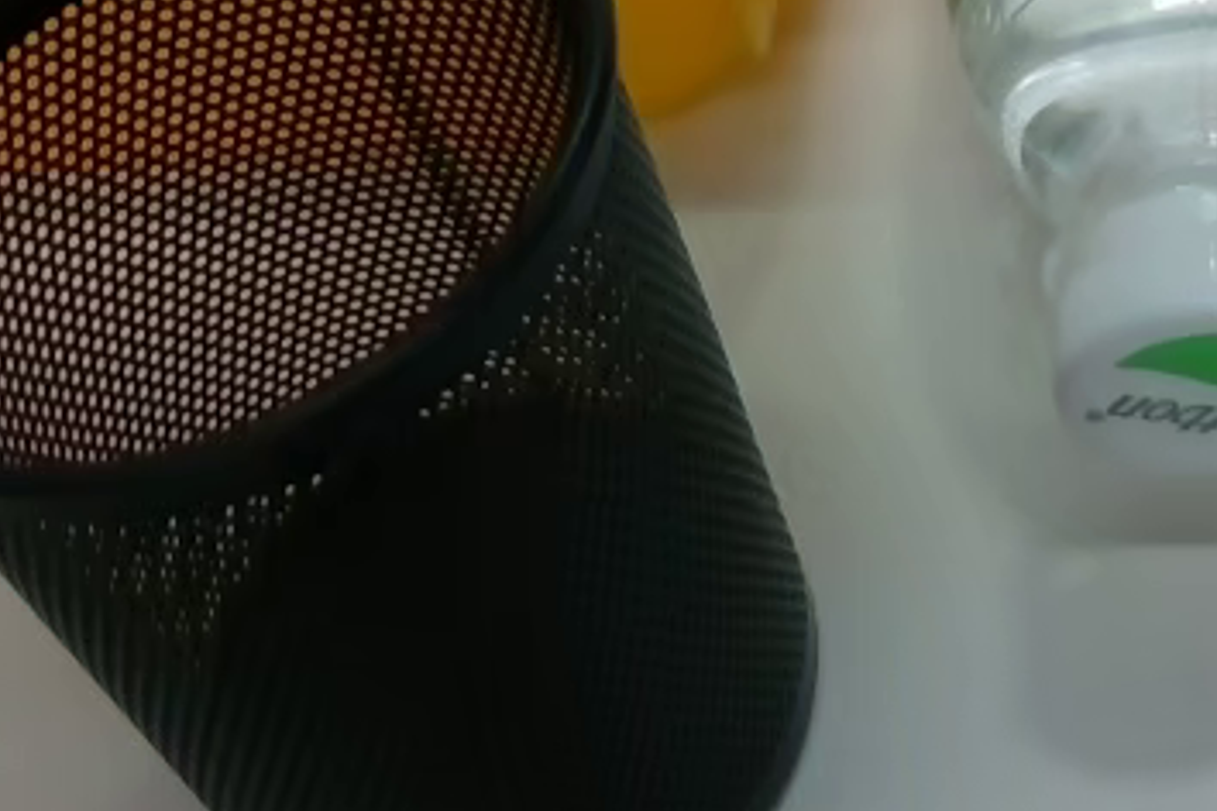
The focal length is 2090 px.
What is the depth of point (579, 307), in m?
0.183
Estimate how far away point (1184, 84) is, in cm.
23.6
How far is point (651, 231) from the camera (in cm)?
19.6
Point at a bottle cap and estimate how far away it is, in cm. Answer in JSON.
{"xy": [1215, 352], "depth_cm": 22.1}
